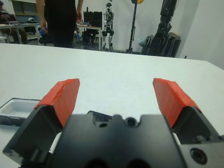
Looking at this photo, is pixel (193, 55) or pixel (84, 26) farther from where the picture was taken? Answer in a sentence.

Pixel (84, 26) is the more distant one.

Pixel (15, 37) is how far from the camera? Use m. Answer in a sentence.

The camera is 2.38m from pixel (15, 37).

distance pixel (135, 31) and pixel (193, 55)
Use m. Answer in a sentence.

It's about 1.53m.

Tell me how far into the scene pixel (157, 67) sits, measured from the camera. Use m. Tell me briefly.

About 0.46m from the camera.

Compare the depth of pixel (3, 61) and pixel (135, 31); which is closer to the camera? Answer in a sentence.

Pixel (3, 61) is nearer the lens.

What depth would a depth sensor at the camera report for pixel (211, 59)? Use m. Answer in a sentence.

It's about 2.07m away.

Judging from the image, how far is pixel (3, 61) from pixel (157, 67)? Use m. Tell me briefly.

About 0.61m apart.

